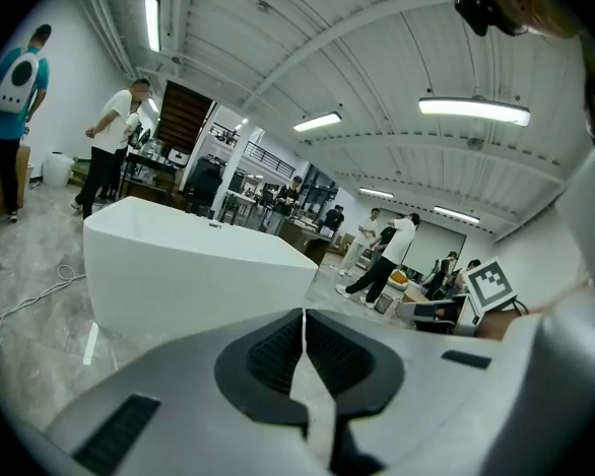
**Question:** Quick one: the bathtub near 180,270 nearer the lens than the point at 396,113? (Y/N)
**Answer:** Y

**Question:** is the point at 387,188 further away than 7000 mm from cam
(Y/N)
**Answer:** N

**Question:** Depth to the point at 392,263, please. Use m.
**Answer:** 2.184 m

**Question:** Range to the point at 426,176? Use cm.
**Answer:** 277.3 cm

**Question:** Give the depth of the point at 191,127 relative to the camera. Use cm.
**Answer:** 326.0 cm

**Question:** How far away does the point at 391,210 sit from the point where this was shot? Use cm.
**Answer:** 532.5 cm

